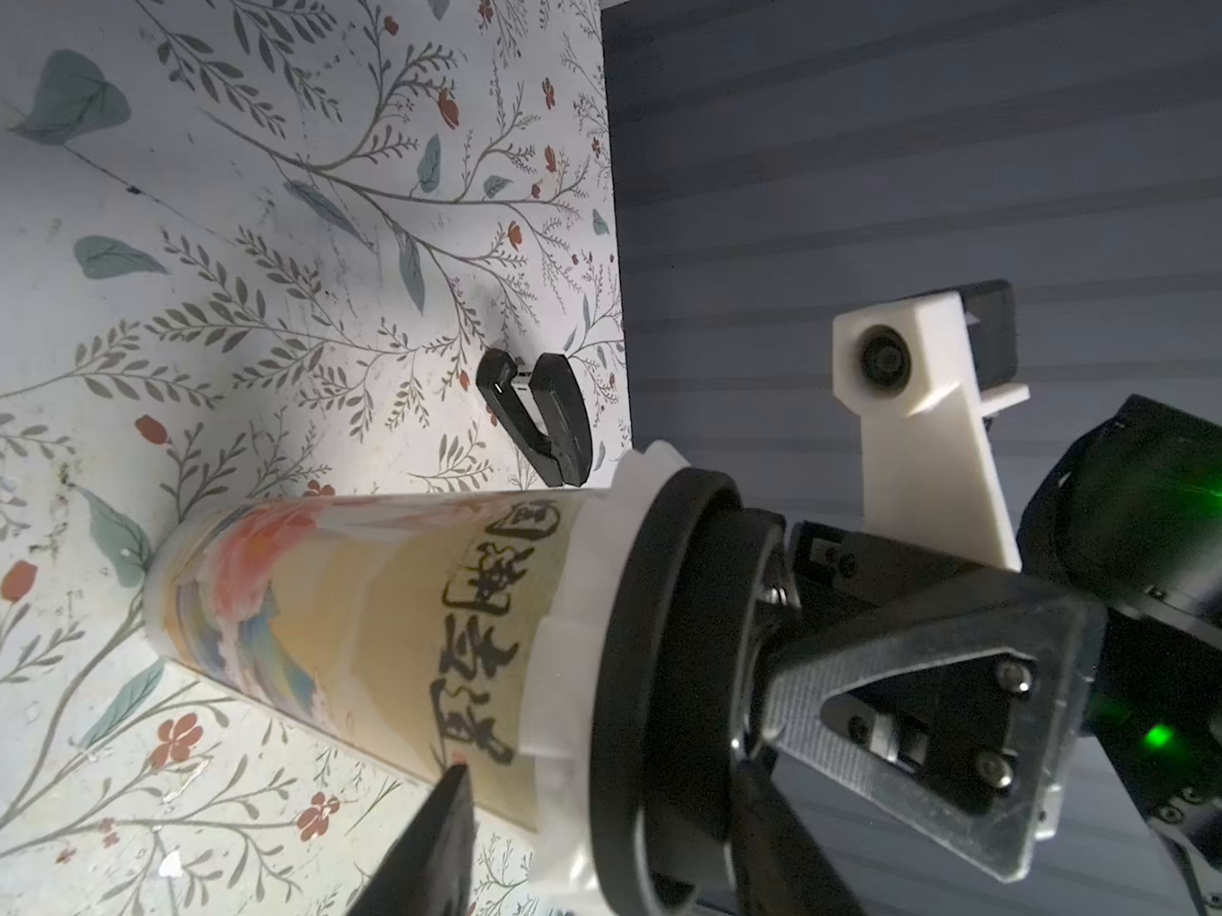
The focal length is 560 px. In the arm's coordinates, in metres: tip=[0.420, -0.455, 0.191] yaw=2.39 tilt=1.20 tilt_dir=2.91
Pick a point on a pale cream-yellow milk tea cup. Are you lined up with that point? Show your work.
Pale cream-yellow milk tea cup: pixel (354, 616)
Spot straight below the gripper: (595, 789)
Gap right in the image ≈ 0.003 m
Gap up in the image ≈ 0.022 m
Image right, in the arm's axes = (cos(yaw), sin(yaw)) = (cos(2.39), sin(2.39)) = (-0.731, 0.683)
Image up, in the arm's axes = (-sin(yaw), cos(yaw)) = (-0.683, -0.731)
Move = gap right × image right + gap up × image up = 0.003 × (-0.731, 0.683) + 0.022 × (-0.683, -0.731) = (-0.017, -0.014) m
Target = tip + move = (0.420, -0.455) + (-0.017, -0.014) = (0.403, -0.469) m
Length of the move = √((-0.017)² + (-0.014)²) = 0.022 m
Lined up (within 0.02 m)? 0.022 ≥ 0.02, so no
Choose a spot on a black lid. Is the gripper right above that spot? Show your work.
Black lid: pixel (663, 692)
Spot straight below the gripper: (595, 789)
Gap right in the image ≈ 0.001 m
Gap up in the image ≈ 0.017 m
Image right, in the arm's axes = (cos(yaw), sin(yaw)) = (cos(2.39), sin(2.39)) = (-0.731, 0.683)
Image up, in the arm's axes = (-sin(yaw), cos(yaw)) = (-0.683, -0.731)
Move = gap right × image right + gap up × image up = 0.001 × (-0.731, 0.683) + 0.017 × (-0.683, -0.731) = (-0.012, -0.012) m
Target = tip + move = (0.420, -0.455) + (-0.012, -0.012) = (0.408, -0.467) m
Length of the move = √((-0.012)² + (-0.012)²) = 0.017 m
Lined up (within 0.02 m)? 0.017 < 0.02, so yes
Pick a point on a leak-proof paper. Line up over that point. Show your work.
Leak-proof paper: pixel (572, 666)
Spot straight below the gripper: (595, 789)
Gap right in the image ≈ -0.004 m
Gap up in the image ≈ 0.021 m
Image right, in the arm's axes = (cos(yaw), sin(yaw)) = (cos(2.39), sin(2.39)) = (-0.731, 0.683)
Image up, in the arm's axes = (-sin(yaw), cos(yaw)) = (-0.683, -0.731)
Move = gap right × image right + gap up × image up = -0.004 × (-0.731, 0.683) + 0.021 × (-0.683, -0.731) = (-0.011, -0.018) m
Target = tip + move = (0.420, -0.455) + (-0.011, -0.018) = (0.409, -0.473) m
Length of the move = √((-0.011)² + (-0.018)²) = 0.021 m
Already lined up (within 0.02 m)? 0.021 ≥ 0.02, so no
